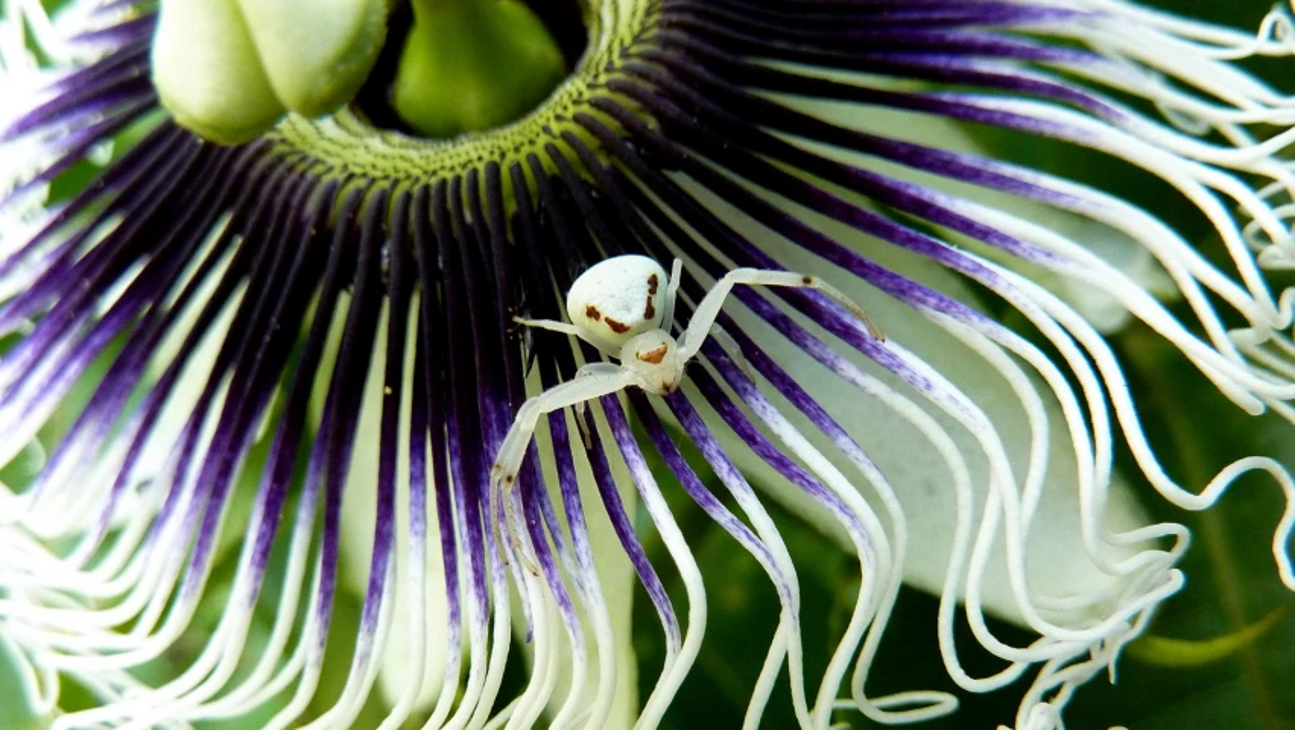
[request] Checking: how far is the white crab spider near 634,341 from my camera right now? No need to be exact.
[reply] around 4 in
